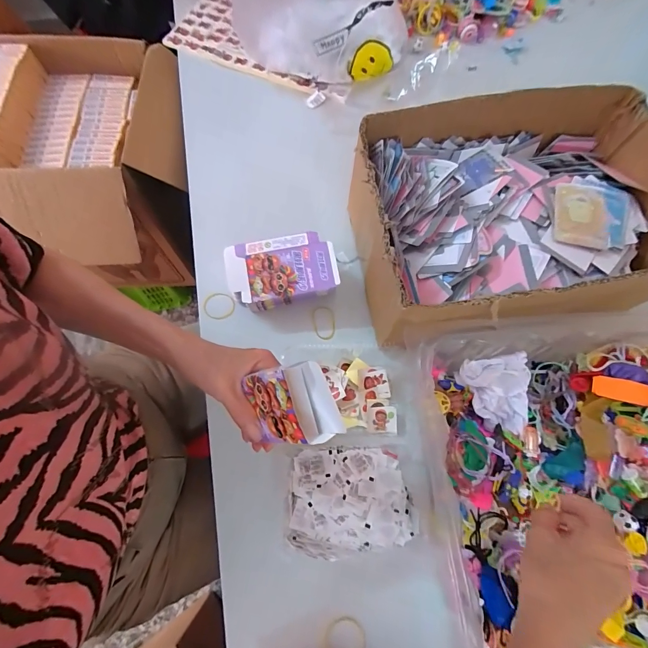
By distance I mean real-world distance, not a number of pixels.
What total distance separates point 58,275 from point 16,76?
0.728 meters

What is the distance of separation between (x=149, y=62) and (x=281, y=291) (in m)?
0.671

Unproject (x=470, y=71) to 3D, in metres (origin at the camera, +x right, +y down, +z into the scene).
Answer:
(0.302, -0.520, 0.689)

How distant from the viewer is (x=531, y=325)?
369mm

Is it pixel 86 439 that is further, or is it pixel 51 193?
pixel 51 193

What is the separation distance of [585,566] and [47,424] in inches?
17.36

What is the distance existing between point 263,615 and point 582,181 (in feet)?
2.192

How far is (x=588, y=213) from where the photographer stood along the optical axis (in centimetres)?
42.8

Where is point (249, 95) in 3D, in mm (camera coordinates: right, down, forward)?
(-150, -461, 676)

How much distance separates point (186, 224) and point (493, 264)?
782 mm

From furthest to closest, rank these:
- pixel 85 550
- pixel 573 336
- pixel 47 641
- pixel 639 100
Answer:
1. pixel 639 100
2. pixel 573 336
3. pixel 85 550
4. pixel 47 641

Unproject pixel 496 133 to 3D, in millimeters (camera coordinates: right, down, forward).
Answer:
(242, -268, 470)

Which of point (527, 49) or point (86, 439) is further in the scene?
point (527, 49)

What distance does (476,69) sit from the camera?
69.2cm

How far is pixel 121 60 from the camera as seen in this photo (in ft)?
2.462

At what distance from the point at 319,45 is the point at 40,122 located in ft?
2.017

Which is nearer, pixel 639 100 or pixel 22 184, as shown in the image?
pixel 639 100

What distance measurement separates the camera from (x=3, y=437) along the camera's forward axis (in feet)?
0.788

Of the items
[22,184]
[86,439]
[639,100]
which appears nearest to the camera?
[86,439]

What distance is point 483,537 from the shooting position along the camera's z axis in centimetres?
35.5

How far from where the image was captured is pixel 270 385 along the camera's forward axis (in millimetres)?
288

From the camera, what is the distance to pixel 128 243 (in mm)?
660

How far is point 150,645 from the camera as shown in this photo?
0.945 metres
